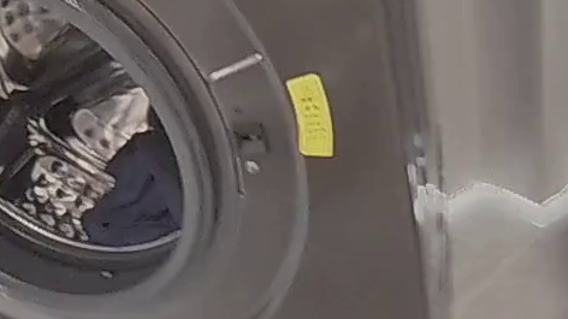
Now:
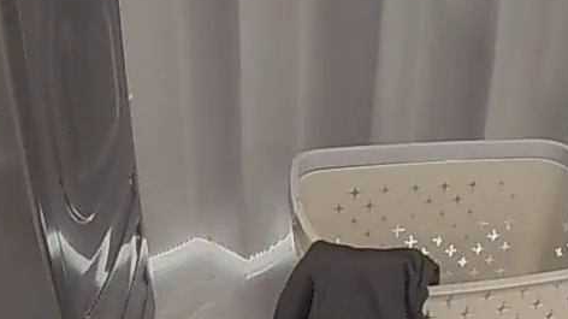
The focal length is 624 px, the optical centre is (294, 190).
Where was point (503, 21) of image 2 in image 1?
out of view
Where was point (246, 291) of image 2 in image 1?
[547, 243]
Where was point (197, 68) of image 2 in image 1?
out of view
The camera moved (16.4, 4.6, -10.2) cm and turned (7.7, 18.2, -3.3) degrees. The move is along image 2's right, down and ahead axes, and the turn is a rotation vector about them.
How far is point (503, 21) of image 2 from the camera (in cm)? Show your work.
In image 1: out of view, so can't triangulate
Depth ≈ 97.9 cm
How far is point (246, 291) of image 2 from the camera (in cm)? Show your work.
In image 1: (547, 243)
Lens distortion: too large to triangulate
Depth ≈ 109.6 cm
